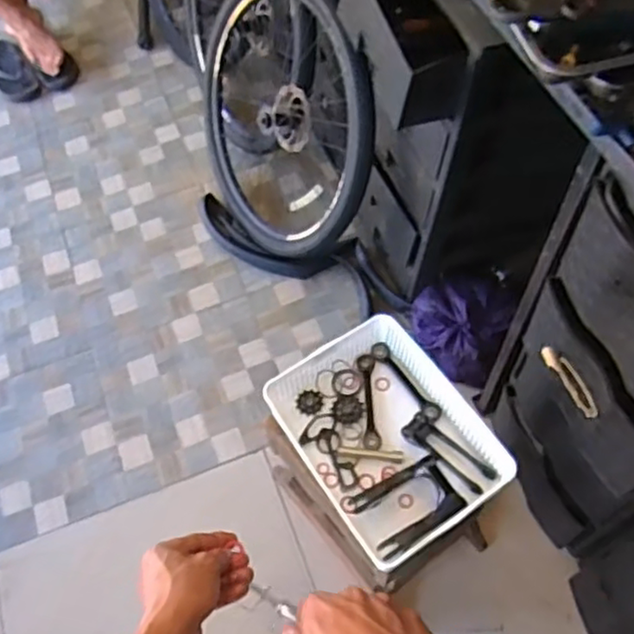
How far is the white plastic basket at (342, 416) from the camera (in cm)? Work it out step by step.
Opposite edges: (320, 346), (450, 531)
Actual size ≈ 34.9 cm
Apparent size = √((450 − 320)² + (531 − 346)²) = 226 px
Focal length ≈ 670 px
Distance from the camera = focal length × actual size / apparent size = 670 × 34.9 / 226 = 103.5 cm
